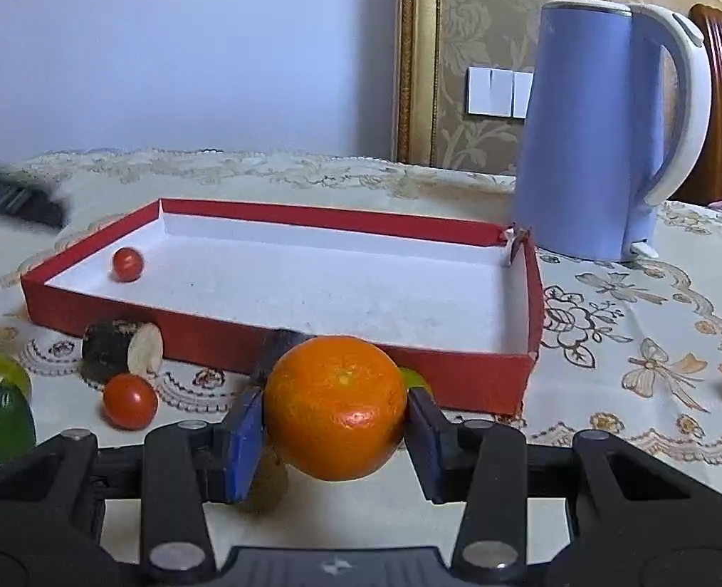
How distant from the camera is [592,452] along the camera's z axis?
3.25 inches

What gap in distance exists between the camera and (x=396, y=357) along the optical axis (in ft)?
0.824

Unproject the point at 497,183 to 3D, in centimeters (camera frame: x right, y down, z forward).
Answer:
(18.1, -14.4, 67.9)

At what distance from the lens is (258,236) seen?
0.448 meters

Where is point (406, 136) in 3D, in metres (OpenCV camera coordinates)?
(0.086, -0.292, 0.963)

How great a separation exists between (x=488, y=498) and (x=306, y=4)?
3.532 feet

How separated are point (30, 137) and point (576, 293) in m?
1.217

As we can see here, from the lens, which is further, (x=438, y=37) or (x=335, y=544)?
(x=438, y=37)

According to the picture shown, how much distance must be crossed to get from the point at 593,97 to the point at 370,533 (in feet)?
1.267

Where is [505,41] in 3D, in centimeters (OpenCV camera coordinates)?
(27.5, -46.7, 89.4)

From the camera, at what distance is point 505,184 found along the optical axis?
0.670m

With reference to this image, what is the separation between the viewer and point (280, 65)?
3.298 feet

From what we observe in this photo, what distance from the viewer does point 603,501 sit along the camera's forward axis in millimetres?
67

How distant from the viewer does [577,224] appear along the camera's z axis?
1.460 feet

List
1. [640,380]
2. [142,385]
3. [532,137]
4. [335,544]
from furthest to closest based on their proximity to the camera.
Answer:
1. [532,137]
2. [640,380]
3. [142,385]
4. [335,544]

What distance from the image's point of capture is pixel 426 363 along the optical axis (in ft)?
0.820

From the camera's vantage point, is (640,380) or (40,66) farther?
(40,66)

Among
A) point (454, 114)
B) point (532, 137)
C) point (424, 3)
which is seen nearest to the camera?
point (532, 137)

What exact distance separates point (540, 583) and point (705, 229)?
647mm

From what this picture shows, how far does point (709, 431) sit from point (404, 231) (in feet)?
0.893

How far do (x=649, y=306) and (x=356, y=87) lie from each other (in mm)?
816

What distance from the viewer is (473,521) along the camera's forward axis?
0.218 feet

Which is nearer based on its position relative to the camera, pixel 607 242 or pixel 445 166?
pixel 607 242
